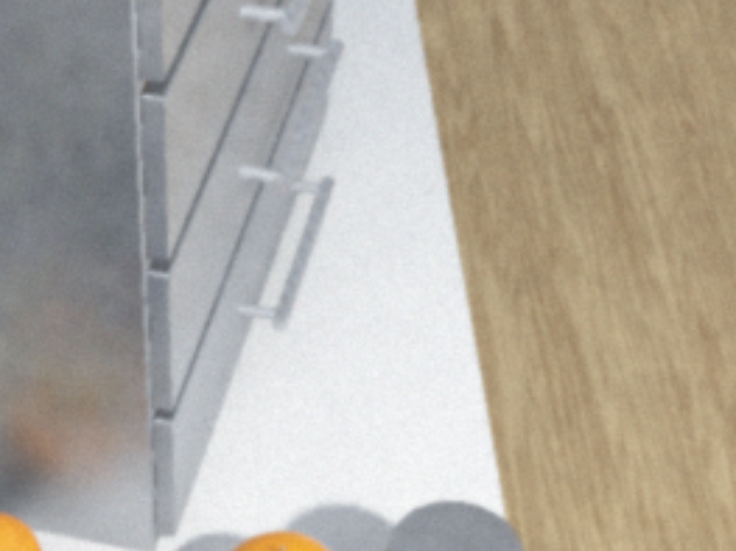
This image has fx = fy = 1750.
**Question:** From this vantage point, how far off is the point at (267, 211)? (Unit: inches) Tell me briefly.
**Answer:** 48.0 in, roughly.

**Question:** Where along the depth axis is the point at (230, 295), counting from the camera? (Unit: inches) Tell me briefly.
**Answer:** Close to 44.7 in.

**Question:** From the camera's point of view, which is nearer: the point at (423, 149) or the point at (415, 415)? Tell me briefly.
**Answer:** It's the point at (415, 415).

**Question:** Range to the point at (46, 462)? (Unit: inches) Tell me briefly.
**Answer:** Depth: 41.3 in.

